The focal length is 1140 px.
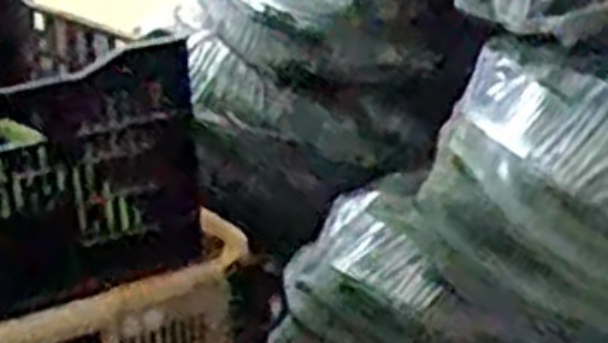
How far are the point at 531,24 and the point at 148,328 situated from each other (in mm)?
465

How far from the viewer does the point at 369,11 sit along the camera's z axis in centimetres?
127.3

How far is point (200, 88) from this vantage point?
1310mm

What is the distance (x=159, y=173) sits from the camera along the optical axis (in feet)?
3.850

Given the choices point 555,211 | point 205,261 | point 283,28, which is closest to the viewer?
point 555,211

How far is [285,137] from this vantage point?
4.317 ft

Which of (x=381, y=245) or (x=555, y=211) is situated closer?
(x=555, y=211)

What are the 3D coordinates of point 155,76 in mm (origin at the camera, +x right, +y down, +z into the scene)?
(-141, -90, 1091)

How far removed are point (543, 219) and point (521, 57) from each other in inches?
7.65

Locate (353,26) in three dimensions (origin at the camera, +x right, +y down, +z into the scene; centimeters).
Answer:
(5.4, -15.9, 128.1)

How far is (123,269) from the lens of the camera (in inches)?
43.86

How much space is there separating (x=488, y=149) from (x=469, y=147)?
0.026 metres

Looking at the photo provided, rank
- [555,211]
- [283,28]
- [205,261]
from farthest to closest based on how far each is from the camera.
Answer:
1. [283,28]
2. [205,261]
3. [555,211]

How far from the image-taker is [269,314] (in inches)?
48.26

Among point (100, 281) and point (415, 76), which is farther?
point (415, 76)

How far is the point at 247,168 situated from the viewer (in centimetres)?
128.0

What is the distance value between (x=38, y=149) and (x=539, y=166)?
460 mm

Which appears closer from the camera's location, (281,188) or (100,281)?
(100,281)

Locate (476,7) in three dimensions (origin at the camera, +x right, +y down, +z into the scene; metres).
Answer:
(0.172, -0.163, 1.170)

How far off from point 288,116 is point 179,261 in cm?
25.2

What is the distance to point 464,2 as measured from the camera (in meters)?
1.181

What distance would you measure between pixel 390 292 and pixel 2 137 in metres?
0.423

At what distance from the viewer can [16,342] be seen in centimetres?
104.3
